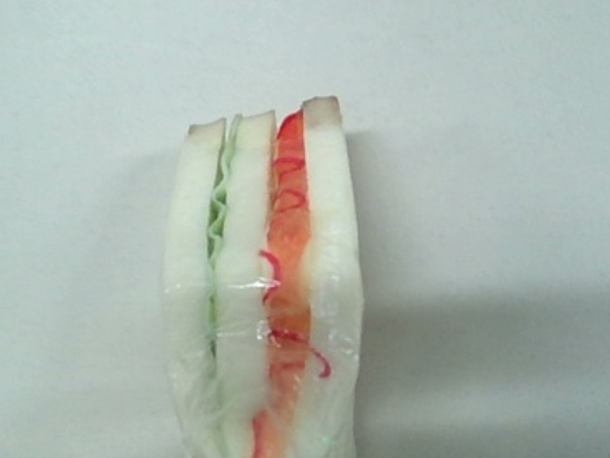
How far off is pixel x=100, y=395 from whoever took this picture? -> Around 0.233 m.
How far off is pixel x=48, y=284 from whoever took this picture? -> Around 0.231 m.
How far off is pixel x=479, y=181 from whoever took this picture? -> Around 0.229 m.
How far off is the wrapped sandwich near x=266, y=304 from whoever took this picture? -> Around 0.134 m.
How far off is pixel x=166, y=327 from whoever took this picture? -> Around 0.138 m.
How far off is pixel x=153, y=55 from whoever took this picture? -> Around 0.226 m.
